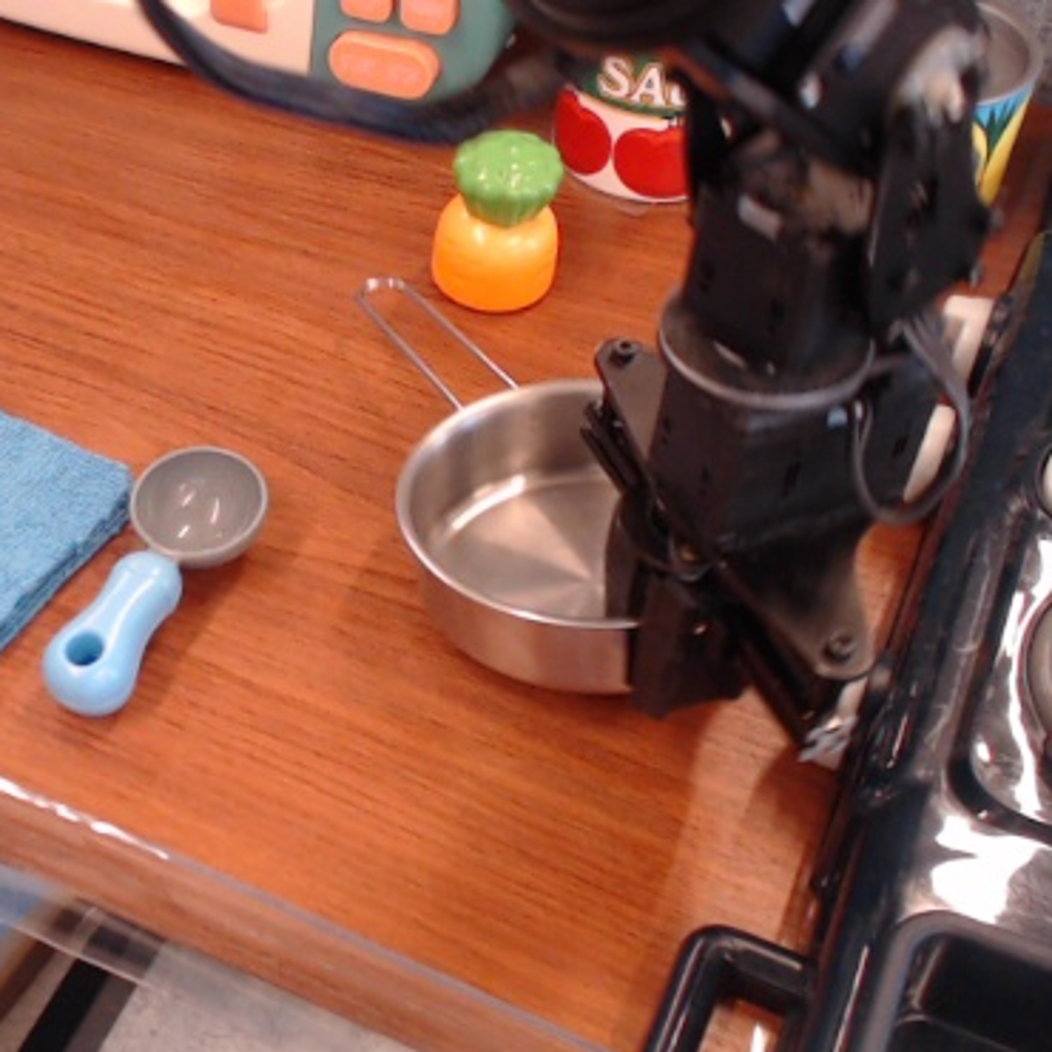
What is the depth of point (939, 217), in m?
0.297
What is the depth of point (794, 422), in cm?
32.2
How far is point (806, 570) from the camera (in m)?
0.350
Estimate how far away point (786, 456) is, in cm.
33.8
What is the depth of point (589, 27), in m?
0.226
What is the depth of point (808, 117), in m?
0.256
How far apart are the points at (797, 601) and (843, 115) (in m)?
0.117
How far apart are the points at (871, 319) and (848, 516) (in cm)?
6.7
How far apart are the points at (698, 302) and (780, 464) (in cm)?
3.8
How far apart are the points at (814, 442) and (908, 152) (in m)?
0.079
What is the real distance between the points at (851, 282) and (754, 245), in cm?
1.8
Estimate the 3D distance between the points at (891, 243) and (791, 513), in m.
0.079
